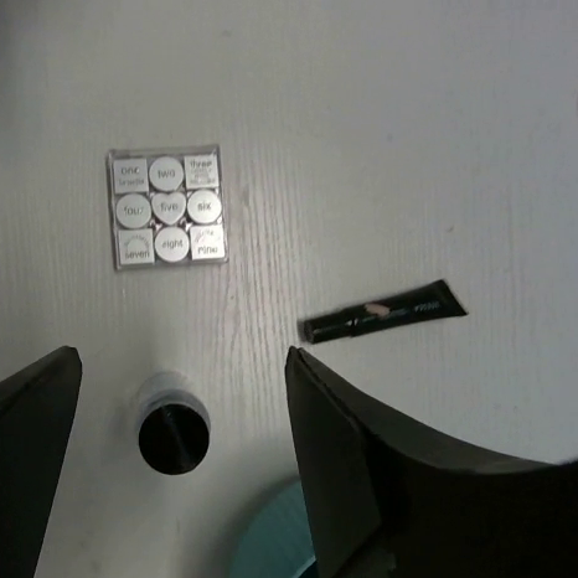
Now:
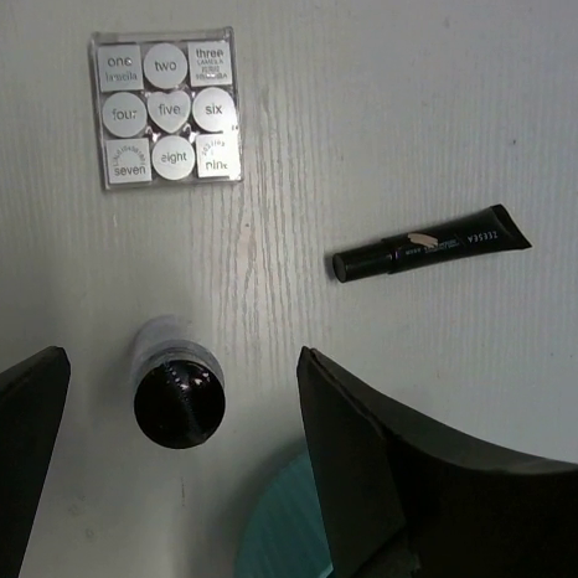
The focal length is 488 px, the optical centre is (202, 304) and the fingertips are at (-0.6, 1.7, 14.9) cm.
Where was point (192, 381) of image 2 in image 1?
[185, 418]
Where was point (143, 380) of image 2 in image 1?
[145, 420]
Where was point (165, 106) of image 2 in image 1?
[166, 204]
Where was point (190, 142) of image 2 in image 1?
[185, 231]
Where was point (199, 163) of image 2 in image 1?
[192, 248]
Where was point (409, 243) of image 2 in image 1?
[366, 312]
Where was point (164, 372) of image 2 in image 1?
[162, 413]
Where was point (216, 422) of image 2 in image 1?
[202, 452]
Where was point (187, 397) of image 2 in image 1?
[180, 432]
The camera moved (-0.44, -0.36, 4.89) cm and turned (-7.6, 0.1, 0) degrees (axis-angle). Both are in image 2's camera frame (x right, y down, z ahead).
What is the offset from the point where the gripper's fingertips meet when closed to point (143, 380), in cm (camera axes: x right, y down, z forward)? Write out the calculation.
Match in image 1: (145, 420)
Lens distortion: small
Corrected for the turn = (145, 420) rotated by (7.6, -0.1, 0) degrees = (145, 353)
Disparity in y = 353 − 380 = -27 px
Pixels from centre = 353 − 304 = 49 px
Depth = (focal length × move down − pixels from centre × move ahead) / disparity = (488 × (-0.36) − 49 × 4.89) / (-27) = (-175.68 − 239.61) / (-27) = -415.29 / (-27) = 15.4 cm
Right of the camera = (x − centre x) × depth / focal length = (143 − 202) × 15.4 / 488 = -1.9 cm
Down from the camera = (y − centre y) × depth / focal length = (380 − 304) × 15.4 / 488 = 2.4 cm
From the fingertips = (right, down, depth) − fingertips = (-1.9, 2.4, 15.4) − (-0.6, 1.7, 14.9) = (-1.3, 0.7, 0.5) cm
If I closed now, would that point be between the fingertips? yes
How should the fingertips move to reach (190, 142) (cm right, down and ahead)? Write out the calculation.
Match in image 1: (185, 231)
Lens distortion: small, but the parallax is too slight for a reliable depth
Depth ≈ 22.5 cm
Right of the camera = (x − centre x) × depth / focal length = (190 − 202) × 22.5 / 488 = -0.6 cm
Down from the camera = (y − centre y) × depth / focal length = (142 − 304) × 22.5 / 488 = -7.5 cm
From the fingertips = (right, down, depth) − fingertips = (-0.6, -7.5, 22.5) − (-0.6, 1.7, 14.9) = (0.0, -9.2, 7.6) cm
If I closed now, would that point be between the fingertips? no
